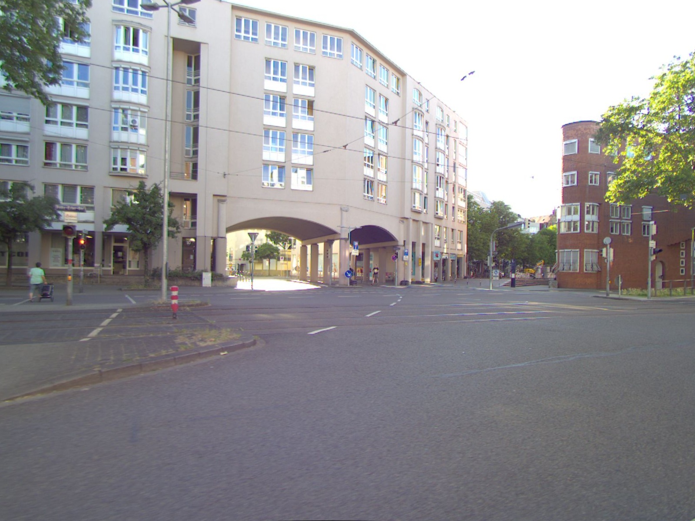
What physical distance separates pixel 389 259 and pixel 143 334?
149 feet

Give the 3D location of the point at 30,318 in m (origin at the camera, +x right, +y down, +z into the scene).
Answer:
(-7.29, 1.27, 9.54)

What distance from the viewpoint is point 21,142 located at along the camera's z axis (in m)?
27.2

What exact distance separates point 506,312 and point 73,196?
92.5ft

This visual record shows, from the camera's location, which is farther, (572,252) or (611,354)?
(572,252)

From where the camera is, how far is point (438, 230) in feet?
168

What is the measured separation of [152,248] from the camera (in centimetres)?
2995

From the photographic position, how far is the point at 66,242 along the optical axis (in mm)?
34992

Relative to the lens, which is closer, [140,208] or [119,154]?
[140,208]

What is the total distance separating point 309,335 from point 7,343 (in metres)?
4.98

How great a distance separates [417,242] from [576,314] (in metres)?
33.0

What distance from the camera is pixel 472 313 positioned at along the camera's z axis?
1321cm

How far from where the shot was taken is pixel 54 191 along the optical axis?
27855mm

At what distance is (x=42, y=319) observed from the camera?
9487 millimetres

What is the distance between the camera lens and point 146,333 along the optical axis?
7.55 m

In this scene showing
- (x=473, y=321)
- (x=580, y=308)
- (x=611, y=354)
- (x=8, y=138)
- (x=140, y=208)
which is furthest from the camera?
(x=8, y=138)

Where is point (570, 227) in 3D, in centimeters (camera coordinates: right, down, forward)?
(2443, -345, 4811)

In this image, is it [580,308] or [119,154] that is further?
[119,154]

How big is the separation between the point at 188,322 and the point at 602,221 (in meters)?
50.6

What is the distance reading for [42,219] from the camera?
23.5 m

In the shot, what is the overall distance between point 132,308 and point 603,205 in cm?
5080

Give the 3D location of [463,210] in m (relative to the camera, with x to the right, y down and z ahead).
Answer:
(15.48, -6.40, 57.90)

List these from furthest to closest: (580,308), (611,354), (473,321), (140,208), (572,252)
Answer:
(572,252)
(140,208)
(580,308)
(473,321)
(611,354)
